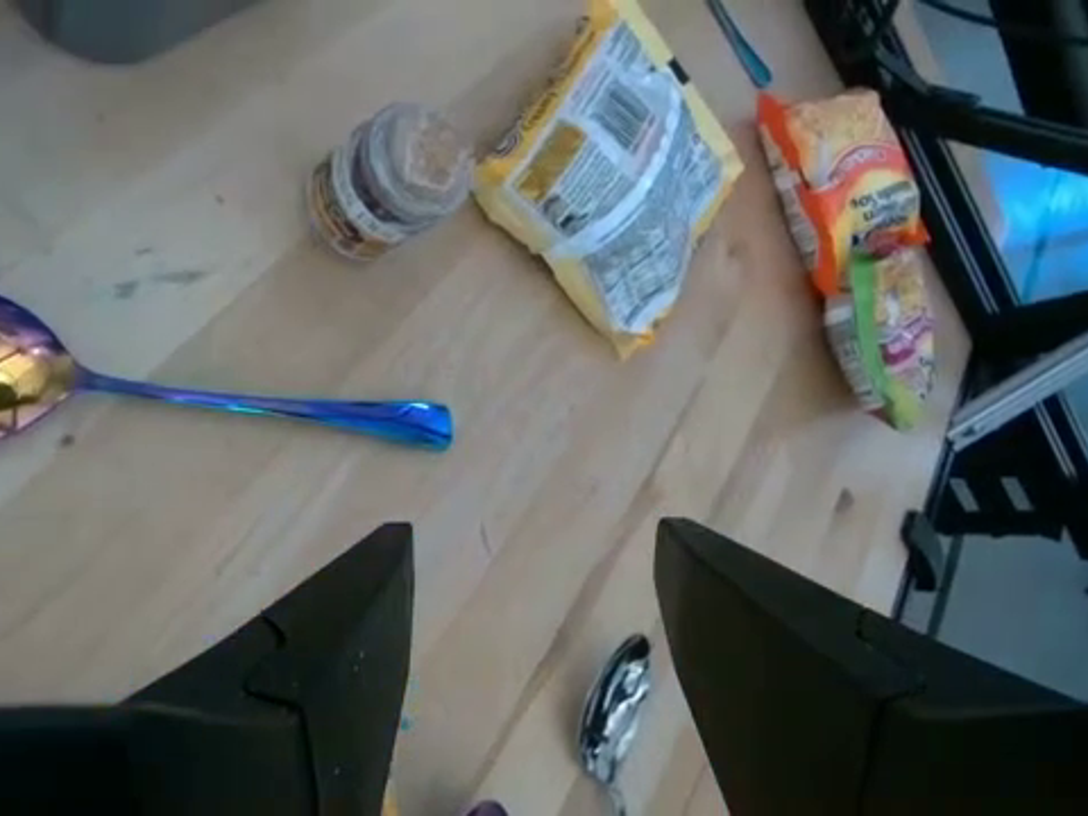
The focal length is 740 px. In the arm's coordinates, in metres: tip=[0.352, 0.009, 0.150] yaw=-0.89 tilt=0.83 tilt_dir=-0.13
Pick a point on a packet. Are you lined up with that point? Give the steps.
Packet: pixel (615, 166)
Where the gripper would land, going straight down: (191, 550)
Gap right in the picture ≈ 0.150 m
Gap up in the picture ≈ 0.159 m
Picture right, in the arm's axes = (cos(yaw), sin(yaw)) = (cos(-0.89), sin(-0.89)) = (0.629, -0.777)
Picture up, in the arm's axes = (-sin(yaw), cos(yaw)) = (0.777, 0.629)
Move = gap right × picture right + gap up × picture up = 0.150 × (0.629, -0.777) + 0.159 × (0.777, 0.629) = (0.218, -0.017) m
Goal = tip + move = (0.352, 0.009) + (0.218, -0.017) = (0.570, -0.008) m
Distance to move = √(0.218² + (-0.017)²) = 0.219 m
Lined up (within 0.02 m)? 0.219 ≥ 0.02, so no
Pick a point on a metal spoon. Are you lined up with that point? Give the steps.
Metal spoon: pixel (624, 681)
Where the gripper would land, going straight down: (191, 550)
Gap right in the picture ≈ 0.173 m
Gap up in the picture ≈ -0.053 m
Picture right, in the arm's axes = (cos(yaw), sin(yaw)) = (cos(-0.89), sin(-0.89)) = (0.629, -0.777)
Picture up, in the arm's axes = (-sin(yaw), cos(yaw)) = (0.777, 0.629)
Move = gap right × picture right + gap up × picture up = 0.173 × (0.629, -0.777) + (-0.053) × (0.777, 0.629) = (0.068, -0.168) m
Goal = tip + move = (0.352, 0.009) + (0.068, -0.168) = (0.420, -0.159) m
Distance to move = √(0.068² + (-0.168)²) = 0.181 m
Lined up (within 0.02 m)? 0.181 ≥ 0.02, so no
